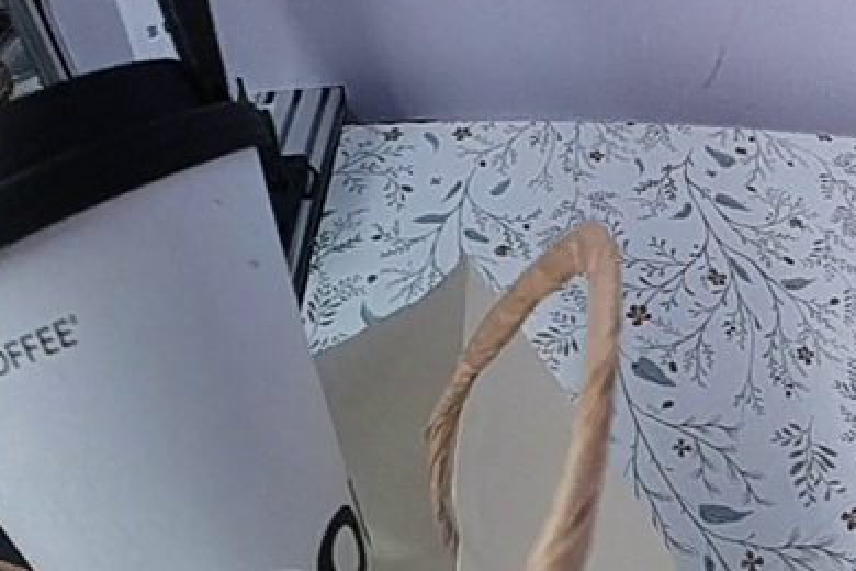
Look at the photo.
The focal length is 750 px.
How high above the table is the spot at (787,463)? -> roughly 0.0 centimeters
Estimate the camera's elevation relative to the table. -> roughly 41.3 centimeters
